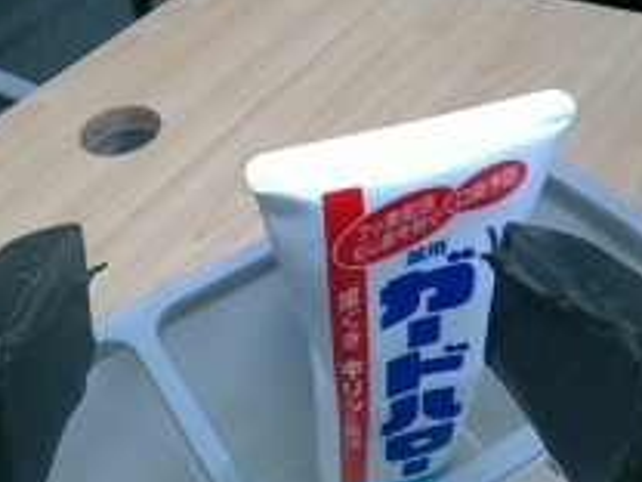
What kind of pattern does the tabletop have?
It has a light brown wood-grain pattern.
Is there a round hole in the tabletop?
Yes, there is
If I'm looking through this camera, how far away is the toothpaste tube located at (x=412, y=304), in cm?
around 13 cm
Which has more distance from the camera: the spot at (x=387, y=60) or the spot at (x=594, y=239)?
the spot at (x=387, y=60)
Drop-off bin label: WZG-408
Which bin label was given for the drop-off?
WZG-408
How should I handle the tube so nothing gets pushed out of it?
Grip gently, don't squeeze hard
